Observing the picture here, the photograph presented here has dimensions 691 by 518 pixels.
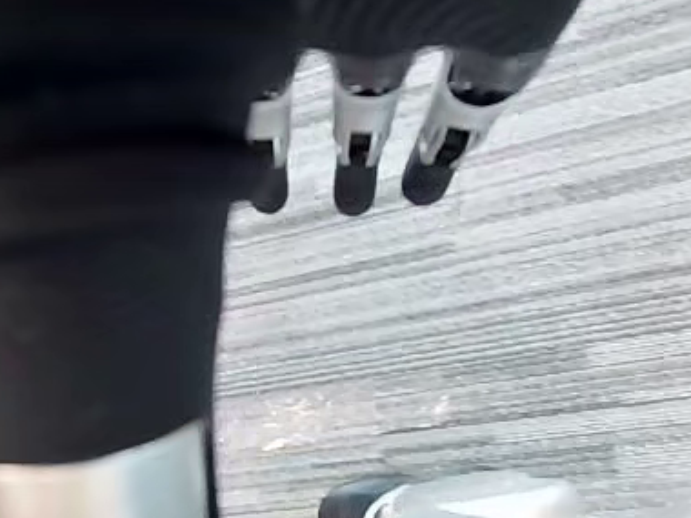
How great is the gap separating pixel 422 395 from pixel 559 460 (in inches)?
5.37

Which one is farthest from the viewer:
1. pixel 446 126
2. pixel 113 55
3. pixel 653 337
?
pixel 653 337

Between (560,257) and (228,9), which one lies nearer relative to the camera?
(228,9)

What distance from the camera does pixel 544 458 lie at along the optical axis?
52.8 centimetres

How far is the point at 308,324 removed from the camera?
60.7 cm

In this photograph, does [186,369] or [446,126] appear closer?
[186,369]

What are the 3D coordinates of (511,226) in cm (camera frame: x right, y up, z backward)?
(16.8, 3.1, -60.2)

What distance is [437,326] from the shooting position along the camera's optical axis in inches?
22.92

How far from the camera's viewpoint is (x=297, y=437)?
57.1 cm

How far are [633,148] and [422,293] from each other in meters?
0.248

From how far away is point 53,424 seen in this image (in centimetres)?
5.0

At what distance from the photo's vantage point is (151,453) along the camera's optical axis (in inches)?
2.23

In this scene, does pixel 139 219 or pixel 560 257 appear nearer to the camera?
pixel 139 219

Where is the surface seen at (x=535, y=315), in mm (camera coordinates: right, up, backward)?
(186, -58, -571)

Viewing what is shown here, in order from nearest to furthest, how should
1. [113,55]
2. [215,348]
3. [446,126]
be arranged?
1. [113,55]
2. [215,348]
3. [446,126]

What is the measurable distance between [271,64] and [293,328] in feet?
1.826

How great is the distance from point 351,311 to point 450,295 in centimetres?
10.3

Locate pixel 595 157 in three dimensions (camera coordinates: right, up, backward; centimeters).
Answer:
(24.8, 9.9, -61.1)

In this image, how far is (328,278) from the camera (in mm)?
619

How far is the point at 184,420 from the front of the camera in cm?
6.2

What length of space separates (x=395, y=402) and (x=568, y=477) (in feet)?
0.559

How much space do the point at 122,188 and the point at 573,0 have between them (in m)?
0.085

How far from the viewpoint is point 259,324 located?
61.8cm
